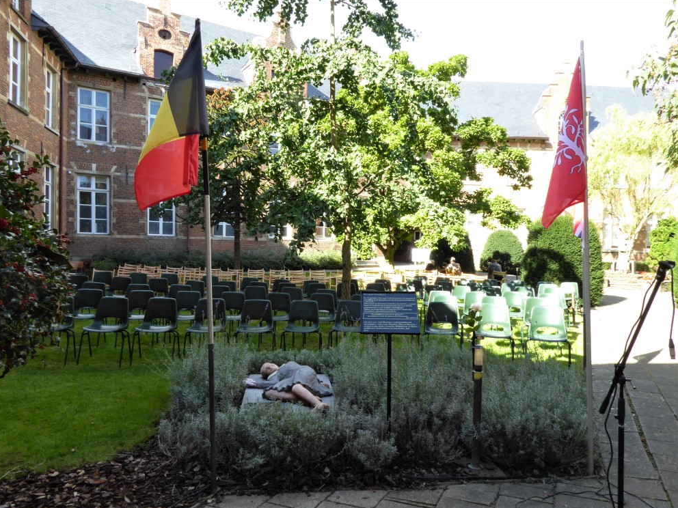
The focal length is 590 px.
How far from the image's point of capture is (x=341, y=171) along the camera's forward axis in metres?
11.7

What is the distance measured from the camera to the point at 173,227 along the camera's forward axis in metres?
26.0

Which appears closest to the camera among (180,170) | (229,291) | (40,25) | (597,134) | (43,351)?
(180,170)

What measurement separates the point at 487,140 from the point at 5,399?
1859 centimetres

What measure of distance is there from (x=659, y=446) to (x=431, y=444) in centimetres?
218

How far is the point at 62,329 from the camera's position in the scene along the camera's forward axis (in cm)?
812

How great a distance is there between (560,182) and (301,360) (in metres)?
3.70

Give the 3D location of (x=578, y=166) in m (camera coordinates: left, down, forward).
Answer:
(-1.98, -0.72, 4.90)

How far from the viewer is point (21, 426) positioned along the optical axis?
5.50 meters

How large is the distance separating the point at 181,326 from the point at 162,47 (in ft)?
57.3

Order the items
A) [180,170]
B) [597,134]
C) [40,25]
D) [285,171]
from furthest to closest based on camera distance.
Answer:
1. [597,134]
2. [40,25]
3. [285,171]
4. [180,170]

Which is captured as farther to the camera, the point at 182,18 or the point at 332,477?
the point at 182,18

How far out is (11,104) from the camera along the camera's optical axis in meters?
15.1

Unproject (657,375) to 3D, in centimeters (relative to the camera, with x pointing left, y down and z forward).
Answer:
(-444, 169, 824)

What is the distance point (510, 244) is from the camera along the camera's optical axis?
29818 millimetres

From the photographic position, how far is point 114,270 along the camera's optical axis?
20918mm

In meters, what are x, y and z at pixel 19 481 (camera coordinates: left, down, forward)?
(2.37, 1.68, 4.38)

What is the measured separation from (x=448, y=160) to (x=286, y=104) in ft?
30.2

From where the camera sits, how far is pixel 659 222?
88.5 feet

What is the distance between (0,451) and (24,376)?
272 cm

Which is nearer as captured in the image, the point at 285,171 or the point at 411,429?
the point at 411,429

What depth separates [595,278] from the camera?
1636 centimetres
